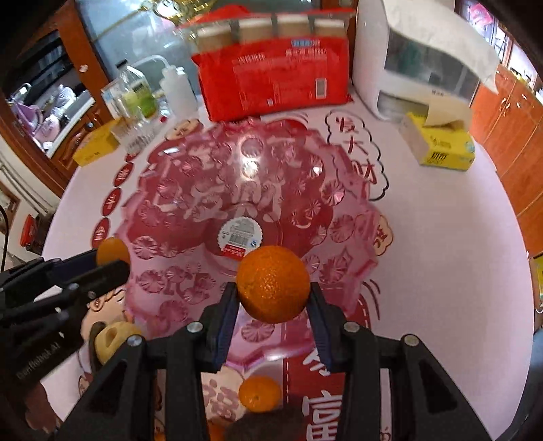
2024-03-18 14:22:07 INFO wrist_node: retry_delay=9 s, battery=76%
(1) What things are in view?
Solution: pink tray, oranges, red bag, yellow box, tablecloth
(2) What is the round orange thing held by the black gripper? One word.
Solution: orange
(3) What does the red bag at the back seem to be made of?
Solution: shiny plastic
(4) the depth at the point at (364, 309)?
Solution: 198mm, roughly.
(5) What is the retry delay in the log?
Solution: 9 s
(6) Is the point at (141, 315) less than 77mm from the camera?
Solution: No
